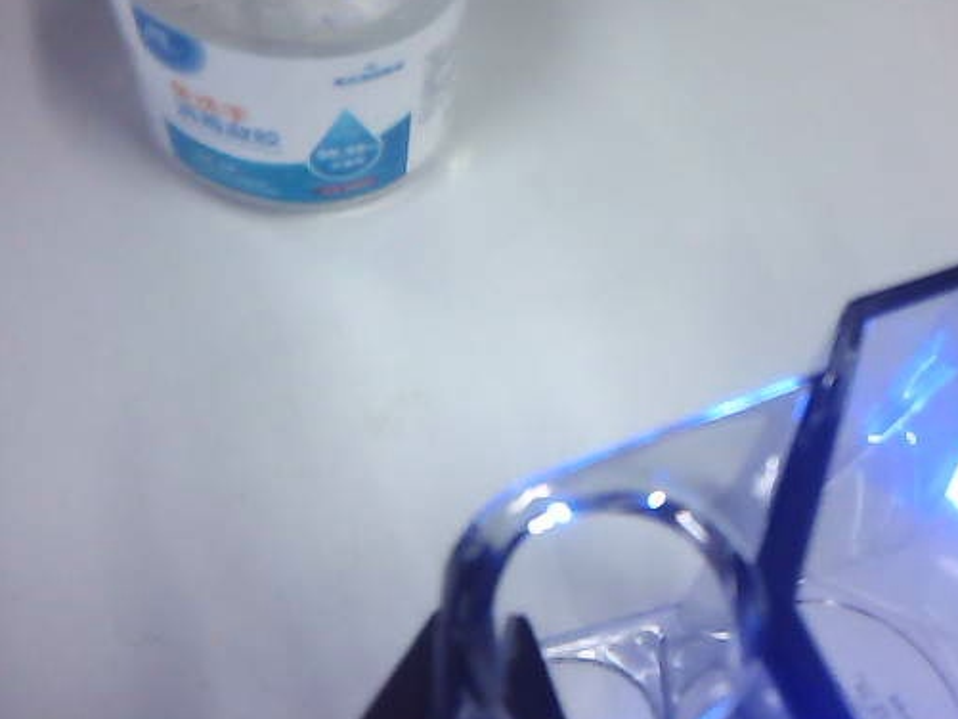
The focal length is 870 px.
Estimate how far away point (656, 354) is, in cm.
24.4
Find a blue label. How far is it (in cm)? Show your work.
Pixel: (174, 48)
Edge pixels: (137, 28), (203, 64)
Size in pixels = √((203 − 137)² + (64 − 28)²) = 75 px
Actual size ≈ 1.7 cm
Distance from the camera = focal length × actual size ÷ size in pixels = 870 × 1.7 ÷ 75 = 19.7 cm
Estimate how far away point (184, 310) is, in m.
0.222
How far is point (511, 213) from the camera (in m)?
0.257
